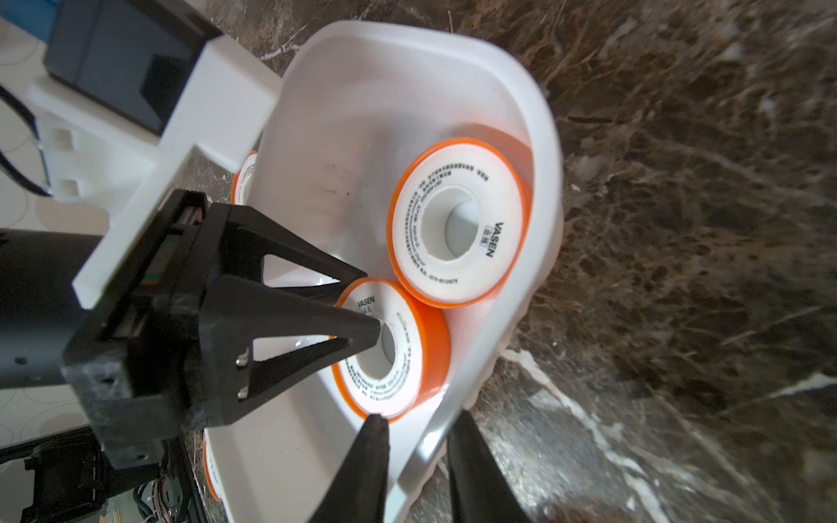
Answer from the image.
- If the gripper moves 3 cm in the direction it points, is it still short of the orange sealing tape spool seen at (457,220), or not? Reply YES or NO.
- YES
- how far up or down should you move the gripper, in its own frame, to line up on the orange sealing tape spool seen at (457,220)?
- Go 3.8 cm up.
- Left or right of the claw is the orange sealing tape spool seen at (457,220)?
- That's right.
